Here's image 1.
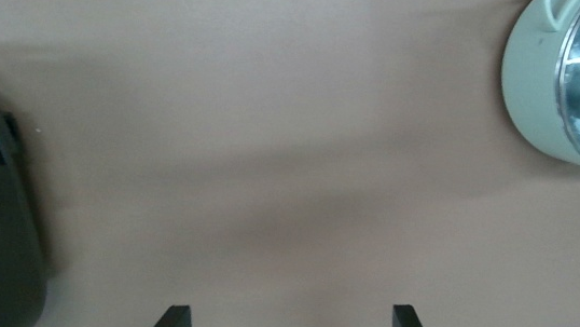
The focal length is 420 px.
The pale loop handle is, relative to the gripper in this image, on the right.
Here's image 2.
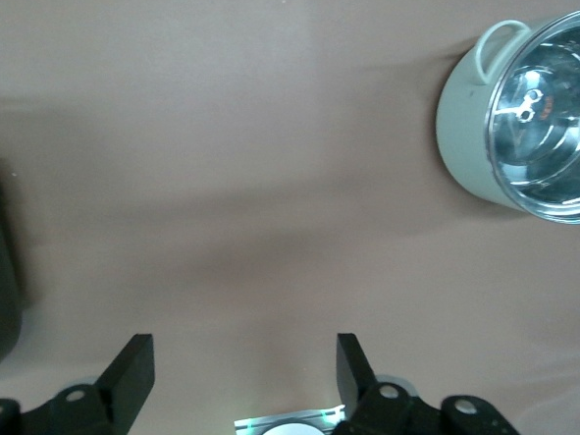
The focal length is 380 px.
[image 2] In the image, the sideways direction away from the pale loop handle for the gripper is left.
